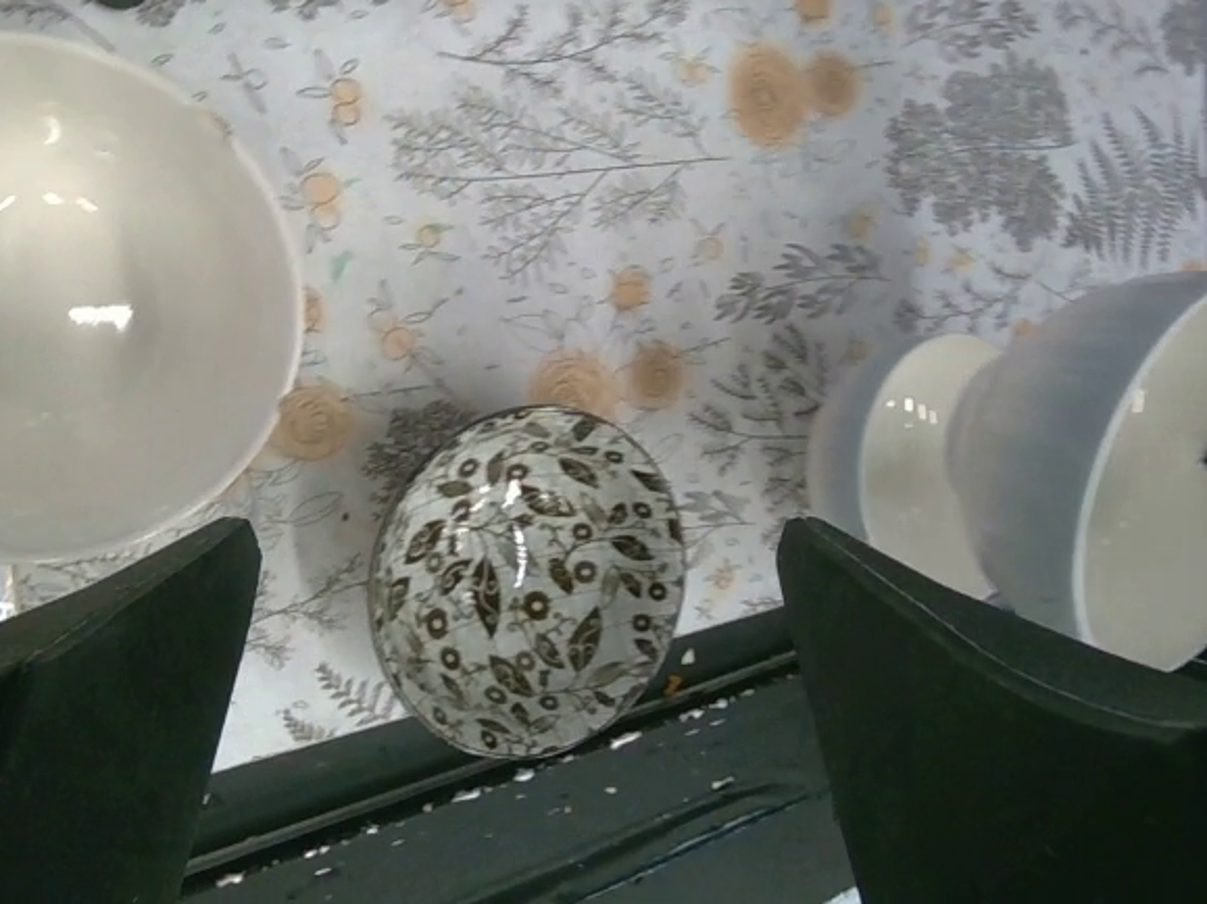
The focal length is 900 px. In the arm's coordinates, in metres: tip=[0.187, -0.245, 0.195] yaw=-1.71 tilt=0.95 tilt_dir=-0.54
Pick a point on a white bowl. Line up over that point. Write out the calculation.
White bowl: pixel (1, 269)
Spot straight below the gripper: (275, 456)
Offset right in the picture ≈ -0.080 m
Offset up in the picture ≈ 0.055 m
Picture right, in the arm's axes = (cos(yaw), sin(yaw)) = (cos(-1.71), sin(-1.71)) = (-0.139, -0.990)
Picture up, in the arm's axes = (-sin(yaw), cos(yaw)) = (0.990, -0.139)
Move = offset right * picture right + offset up * picture up = -0.080 * (-0.139, -0.990) + 0.055 * (0.990, -0.139) = (0.066, 0.072) m
Goal = tip + move = (0.187, -0.245) + (0.066, 0.072) = (0.253, -0.173) m
Distance to move = sqrt(0.066^2 + 0.072^2) = 0.098 m
Lined up before moving (within 0.02 m)? 0.098 >= 0.02, so no
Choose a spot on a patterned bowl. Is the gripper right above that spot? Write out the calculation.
Patterned bowl: pixel (528, 559)
Spot straight below the gripper: (275, 456)
Offset right in the picture ≈ 0.094 m
Offset up in the picture ≈ -0.042 m
Picture right, in the arm's axes = (cos(yaw), sin(yaw)) = (cos(-1.71), sin(-1.71)) = (-0.139, -0.990)
Picture up, in the arm's axes = (-sin(yaw), cos(yaw)) = (0.990, -0.139)
Move = offset right * picture right + offset up * picture up = 0.094 * (-0.139, -0.990) + (-0.042) * (0.990, -0.139) = (-0.055, -0.087) m
Goal = tip + move = (0.187, -0.245) + (-0.055, -0.087) = (0.132, -0.332) m
Distance to move = sqrt((-0.055)^2 + (-0.087)^2) = 0.103 m
Lined up (within 0.02 m)? 0.103 >= 0.02, so no
